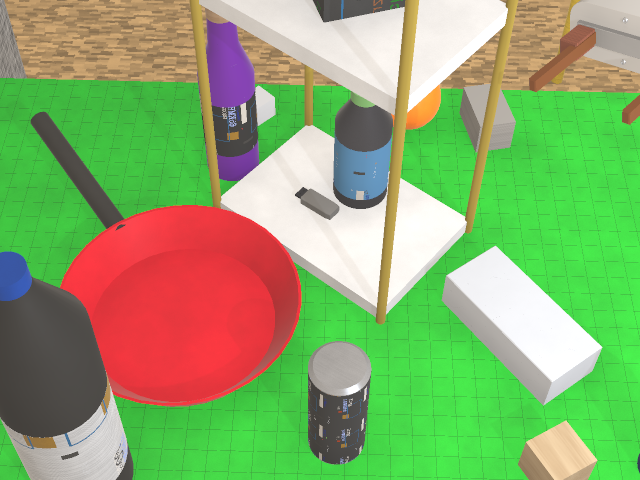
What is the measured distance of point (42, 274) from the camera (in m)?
1.053

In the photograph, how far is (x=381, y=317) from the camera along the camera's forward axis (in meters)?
1.008

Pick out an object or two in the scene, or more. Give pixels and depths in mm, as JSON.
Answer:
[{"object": "box", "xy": [520, 324], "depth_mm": 965}, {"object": "pan", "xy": [178, 293], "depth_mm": 1034}]

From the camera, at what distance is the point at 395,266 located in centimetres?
104.1

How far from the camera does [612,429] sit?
94.5 cm

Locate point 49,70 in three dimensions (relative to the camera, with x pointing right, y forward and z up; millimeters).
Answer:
(-658, 2433, 412)

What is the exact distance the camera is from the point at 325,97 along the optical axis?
48.22 inches

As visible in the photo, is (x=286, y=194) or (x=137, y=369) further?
(x=286, y=194)

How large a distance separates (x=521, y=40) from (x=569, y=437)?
178.6 centimetres

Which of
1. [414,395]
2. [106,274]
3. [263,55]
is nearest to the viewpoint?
[414,395]

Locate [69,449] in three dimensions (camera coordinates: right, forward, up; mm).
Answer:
(-197, 786, -165)

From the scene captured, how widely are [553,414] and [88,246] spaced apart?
0.491m

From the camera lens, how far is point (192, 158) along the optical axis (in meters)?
1.159

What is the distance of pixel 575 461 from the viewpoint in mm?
876

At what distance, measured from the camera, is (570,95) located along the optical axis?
48.46 inches

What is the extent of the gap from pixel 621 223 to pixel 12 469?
0.682 m

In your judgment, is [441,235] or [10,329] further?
[441,235]

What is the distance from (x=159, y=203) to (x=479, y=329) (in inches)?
15.02
